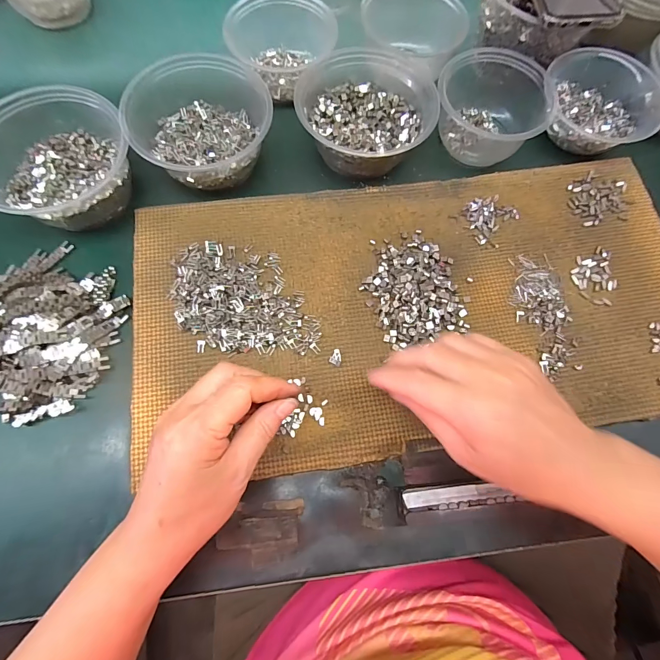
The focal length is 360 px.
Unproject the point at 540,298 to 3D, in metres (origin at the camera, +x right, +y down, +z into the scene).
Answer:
(0.199, -0.029, 0.344)

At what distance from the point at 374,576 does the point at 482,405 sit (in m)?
0.247

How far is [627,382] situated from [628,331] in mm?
49

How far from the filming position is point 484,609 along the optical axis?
12.11 inches

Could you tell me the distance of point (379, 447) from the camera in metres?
0.301

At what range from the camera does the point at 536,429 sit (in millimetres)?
203

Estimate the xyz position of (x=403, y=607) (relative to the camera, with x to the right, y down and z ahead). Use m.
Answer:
(0.061, 0.230, 0.303)

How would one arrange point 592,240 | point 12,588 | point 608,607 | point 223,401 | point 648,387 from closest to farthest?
point 223,401 → point 12,588 → point 648,387 → point 592,240 → point 608,607

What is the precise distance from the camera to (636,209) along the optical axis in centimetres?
37.8

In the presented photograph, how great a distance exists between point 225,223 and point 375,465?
0.265 meters

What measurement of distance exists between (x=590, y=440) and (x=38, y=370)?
0.396 meters

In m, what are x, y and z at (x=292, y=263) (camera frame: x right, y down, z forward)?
(-0.036, -0.064, 0.350)

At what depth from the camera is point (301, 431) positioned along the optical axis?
30.3 cm

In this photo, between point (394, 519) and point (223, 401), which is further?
point (394, 519)

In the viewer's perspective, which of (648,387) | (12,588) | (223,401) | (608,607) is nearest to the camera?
(223,401)

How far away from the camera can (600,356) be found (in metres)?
0.332

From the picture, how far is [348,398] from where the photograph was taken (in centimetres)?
31.1

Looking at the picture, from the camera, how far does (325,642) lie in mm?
301

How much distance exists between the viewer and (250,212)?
36.5 centimetres

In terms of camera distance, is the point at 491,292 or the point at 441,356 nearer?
the point at 441,356

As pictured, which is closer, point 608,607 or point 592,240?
point 592,240

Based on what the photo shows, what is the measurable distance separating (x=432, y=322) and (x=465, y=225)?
115 mm

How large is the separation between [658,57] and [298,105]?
38.0 centimetres
